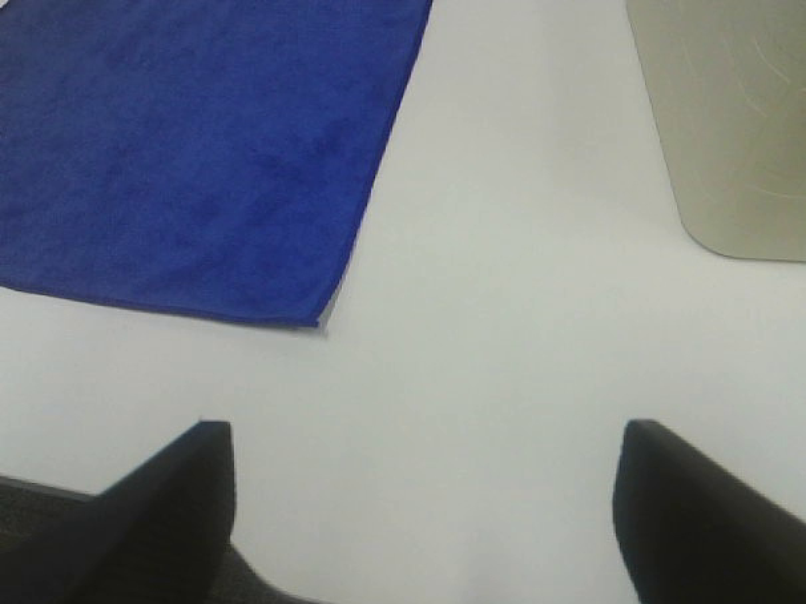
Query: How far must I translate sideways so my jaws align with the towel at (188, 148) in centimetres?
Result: 14.8 cm left, more or less.
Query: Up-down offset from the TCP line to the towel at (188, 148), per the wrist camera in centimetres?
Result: That's 0.7 cm up, gripper frame.
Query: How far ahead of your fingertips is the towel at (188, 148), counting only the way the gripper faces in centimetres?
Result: About 34.5 cm along the axis.
